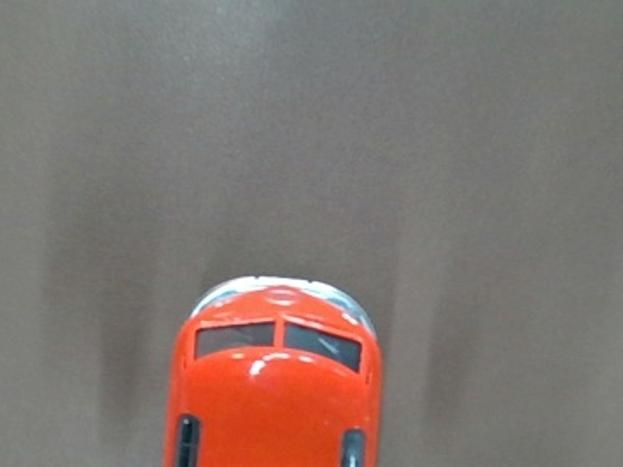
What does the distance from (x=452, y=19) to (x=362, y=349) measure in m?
0.096

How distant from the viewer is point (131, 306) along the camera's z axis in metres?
0.183

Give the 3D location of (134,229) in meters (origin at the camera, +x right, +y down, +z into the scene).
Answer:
(-0.049, -0.001, 0.183)

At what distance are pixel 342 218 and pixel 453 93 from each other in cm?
4.5

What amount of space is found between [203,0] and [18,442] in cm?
13.4

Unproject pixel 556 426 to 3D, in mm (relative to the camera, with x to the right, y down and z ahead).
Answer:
(69, 55, 188)

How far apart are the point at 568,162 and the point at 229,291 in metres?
0.098

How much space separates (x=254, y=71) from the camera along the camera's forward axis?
184mm

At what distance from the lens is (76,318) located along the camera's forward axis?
18.2 centimetres

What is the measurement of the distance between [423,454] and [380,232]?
0.064 metres

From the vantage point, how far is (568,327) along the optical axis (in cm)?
18.8

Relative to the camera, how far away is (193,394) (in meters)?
0.135

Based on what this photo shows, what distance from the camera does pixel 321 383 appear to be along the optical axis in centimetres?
13.4

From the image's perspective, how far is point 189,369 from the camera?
137 millimetres

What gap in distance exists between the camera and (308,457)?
0.133 m

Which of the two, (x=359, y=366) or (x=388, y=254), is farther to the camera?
(x=388, y=254)

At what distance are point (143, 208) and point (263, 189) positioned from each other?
34mm

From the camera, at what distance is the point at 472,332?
18.7 centimetres

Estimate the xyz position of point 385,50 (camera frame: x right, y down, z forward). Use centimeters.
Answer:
(1.9, -4.8, 18.6)
